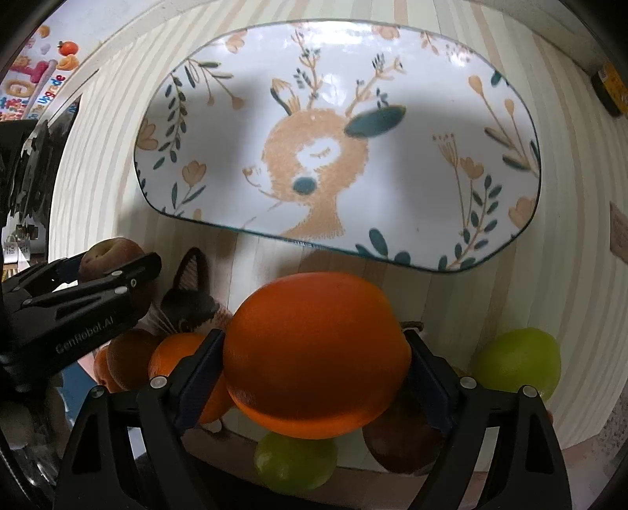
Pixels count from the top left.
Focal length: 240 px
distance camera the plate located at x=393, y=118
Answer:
Roughly 117 millimetres from the viewpoint.
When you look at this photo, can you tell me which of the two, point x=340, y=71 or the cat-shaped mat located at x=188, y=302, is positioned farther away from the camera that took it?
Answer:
The cat-shaped mat located at x=188, y=302, I'd say.
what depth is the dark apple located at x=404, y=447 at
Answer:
Around 84 millimetres.
